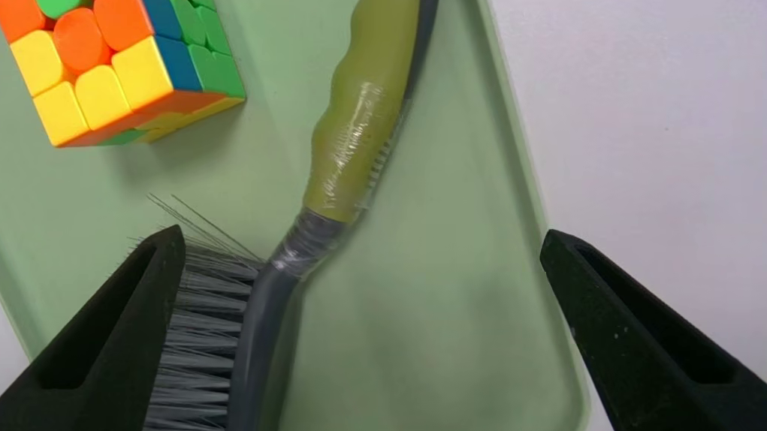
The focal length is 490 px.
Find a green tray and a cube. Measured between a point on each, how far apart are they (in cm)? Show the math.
Green tray: pixel (438, 397), depth: about 22.0 cm
Cube: pixel (117, 44), depth: about 15.5 cm
Gap in the image plane: about 17.7 cm
Depth gap = 22.0 - 15.5 = 6.5 cm
Straight-line distance = sqrt(gap in the image plane^2 + depth gap^2) = sqrt(17.7^2 + 6.5^2) = 18.9 cm
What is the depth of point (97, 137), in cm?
17.7
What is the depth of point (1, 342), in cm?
29.3
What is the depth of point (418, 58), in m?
0.17
